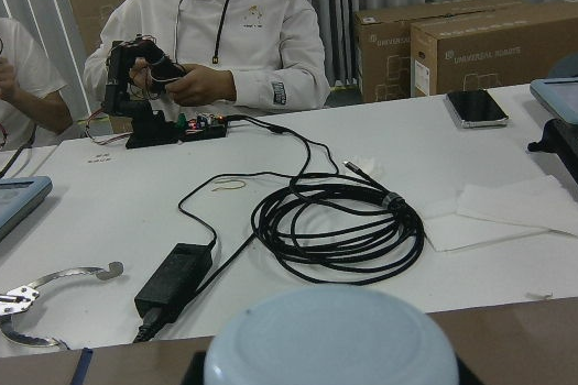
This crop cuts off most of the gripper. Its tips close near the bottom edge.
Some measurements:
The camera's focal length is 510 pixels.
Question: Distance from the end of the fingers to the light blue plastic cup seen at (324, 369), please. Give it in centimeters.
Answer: About 5.0 centimeters from the light blue plastic cup seen at (324, 369).

